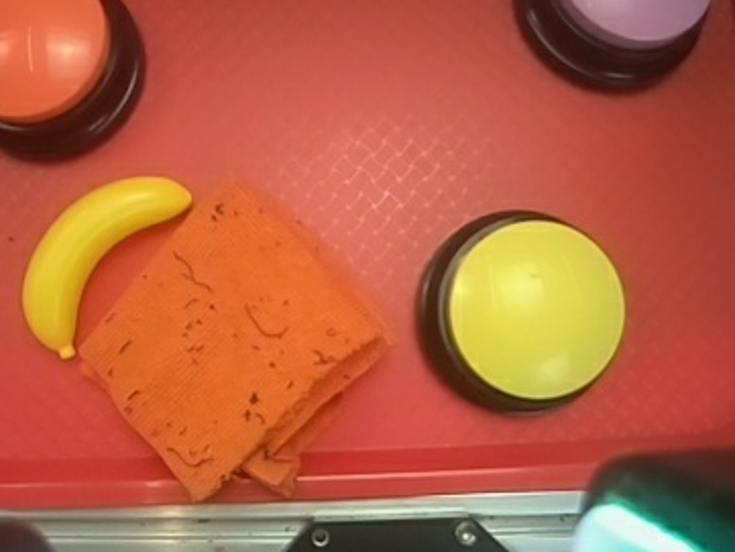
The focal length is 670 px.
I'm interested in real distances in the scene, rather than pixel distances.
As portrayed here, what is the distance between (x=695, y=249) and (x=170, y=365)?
0.241 meters

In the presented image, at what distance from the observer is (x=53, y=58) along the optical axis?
0.885 ft

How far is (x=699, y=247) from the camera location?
0.316 metres

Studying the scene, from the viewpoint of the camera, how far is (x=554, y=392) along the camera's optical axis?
27.0cm

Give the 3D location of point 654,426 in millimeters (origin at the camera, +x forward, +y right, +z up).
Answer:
(301, 129, -67)

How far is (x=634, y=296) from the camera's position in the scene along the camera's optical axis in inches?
12.18

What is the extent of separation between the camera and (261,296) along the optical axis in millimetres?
268

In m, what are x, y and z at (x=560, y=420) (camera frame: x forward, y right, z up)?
(0.297, 0.086, -0.064)

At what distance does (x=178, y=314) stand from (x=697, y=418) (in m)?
0.234

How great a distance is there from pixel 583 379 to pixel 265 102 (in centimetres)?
18.3

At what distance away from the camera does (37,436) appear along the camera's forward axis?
0.907 ft

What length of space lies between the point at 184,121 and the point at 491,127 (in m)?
0.140

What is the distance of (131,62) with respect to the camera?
29.2 cm

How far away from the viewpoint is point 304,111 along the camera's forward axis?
1.015 ft

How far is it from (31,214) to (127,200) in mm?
52

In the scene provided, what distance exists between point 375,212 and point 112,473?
160 millimetres

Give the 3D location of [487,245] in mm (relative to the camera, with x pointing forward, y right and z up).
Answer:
(275, 48, 12)

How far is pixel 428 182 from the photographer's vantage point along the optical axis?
0.309 meters
